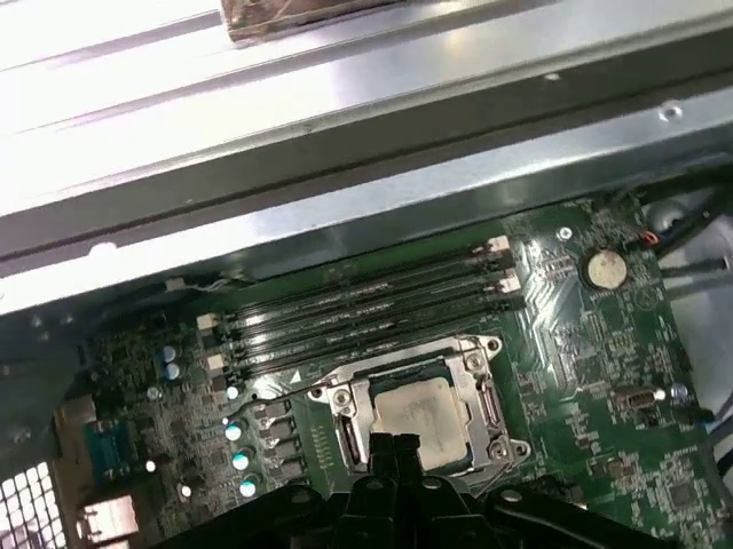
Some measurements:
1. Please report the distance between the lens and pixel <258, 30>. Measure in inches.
It's roughly 10.3 inches from the lens.
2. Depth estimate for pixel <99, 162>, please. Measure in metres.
0.266 metres.
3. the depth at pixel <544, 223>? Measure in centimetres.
Approximately 23.8 centimetres.
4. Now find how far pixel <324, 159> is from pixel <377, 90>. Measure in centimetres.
Just about 20.1 centimetres.
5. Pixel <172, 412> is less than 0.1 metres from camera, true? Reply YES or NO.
NO.
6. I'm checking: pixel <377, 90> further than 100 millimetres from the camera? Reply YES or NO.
YES.
